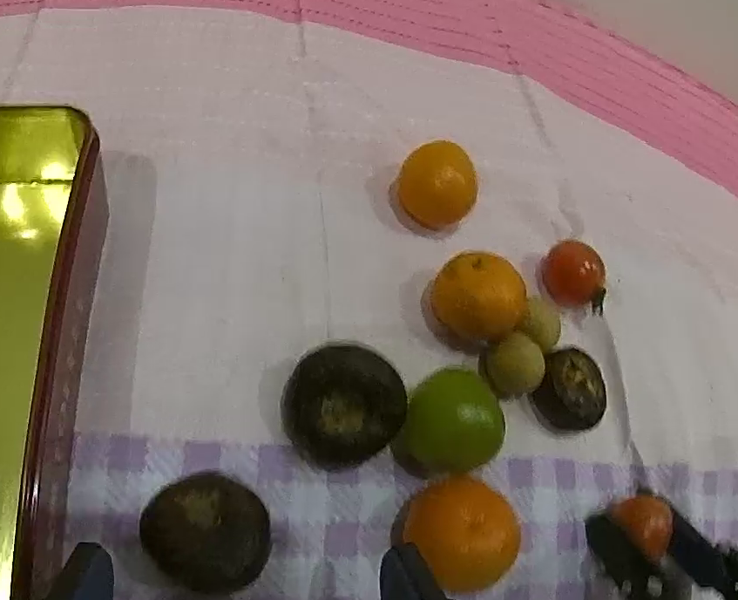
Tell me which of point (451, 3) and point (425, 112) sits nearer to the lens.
point (425, 112)
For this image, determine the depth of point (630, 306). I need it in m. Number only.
0.276
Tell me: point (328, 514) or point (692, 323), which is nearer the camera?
point (328, 514)
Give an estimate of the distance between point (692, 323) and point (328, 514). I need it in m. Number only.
0.260
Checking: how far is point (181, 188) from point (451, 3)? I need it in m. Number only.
0.272
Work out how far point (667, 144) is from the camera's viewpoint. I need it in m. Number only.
0.391
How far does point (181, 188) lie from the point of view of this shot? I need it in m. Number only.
0.217
